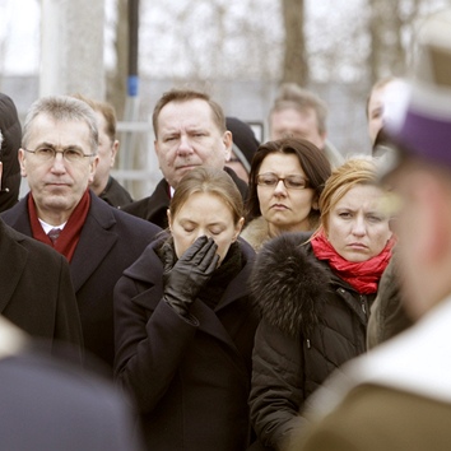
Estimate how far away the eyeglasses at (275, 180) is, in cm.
1171.7
